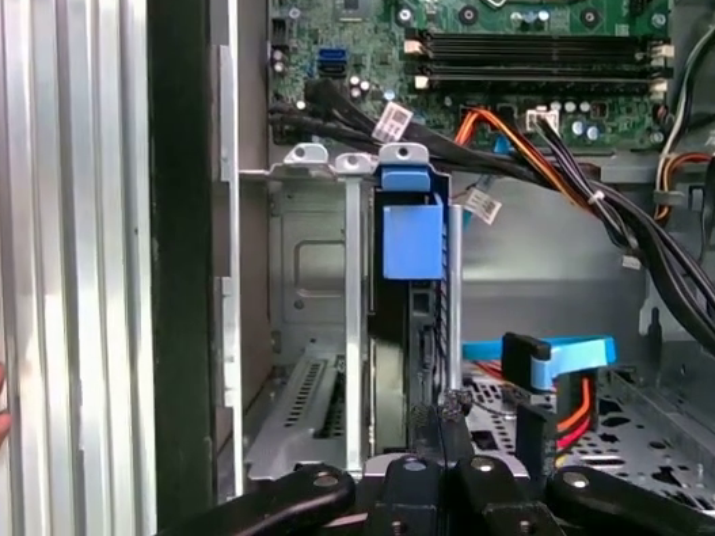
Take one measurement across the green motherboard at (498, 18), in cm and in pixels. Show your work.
Actual span ≈ 24.1 cm
Edges: (273, 18), (668, 18)
Span in pixels = 668 − 273 = 395 px
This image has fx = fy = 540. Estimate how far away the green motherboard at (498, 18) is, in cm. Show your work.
Depth = focal length × actual span ÷ span in pixels = 540 × 24.1 ÷ 395 = 32.9 cm
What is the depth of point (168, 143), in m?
0.169
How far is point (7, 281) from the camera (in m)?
0.343
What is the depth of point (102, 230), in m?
0.344
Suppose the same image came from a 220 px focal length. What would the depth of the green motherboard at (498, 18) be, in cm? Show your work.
Depth = focal length × actual span ÷ span in pixels = 220 × 24.1 ÷ 395 = 13.4 cm
